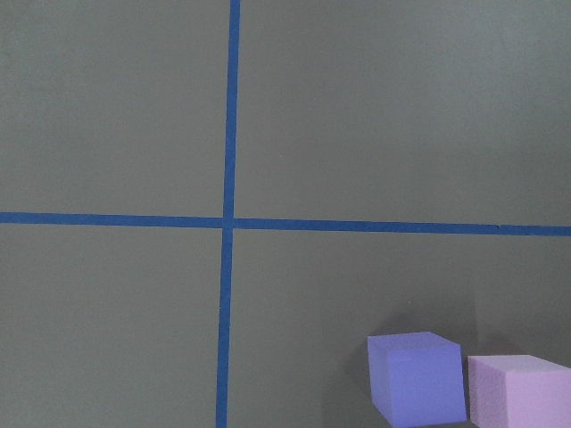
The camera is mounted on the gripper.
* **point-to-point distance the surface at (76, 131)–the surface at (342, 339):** 12.4 inches
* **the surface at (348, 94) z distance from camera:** 16.2 inches
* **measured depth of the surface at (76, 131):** 15.3 inches
